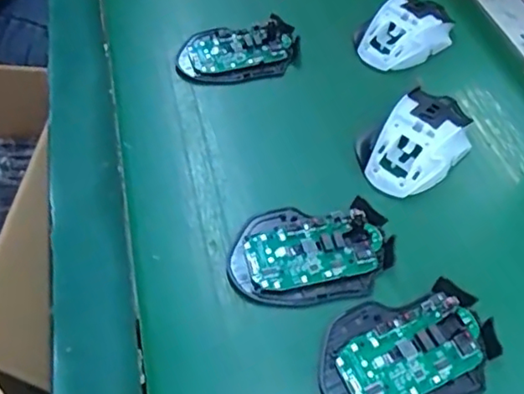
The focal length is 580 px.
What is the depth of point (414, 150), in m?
0.457
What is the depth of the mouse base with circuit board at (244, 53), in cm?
55.0
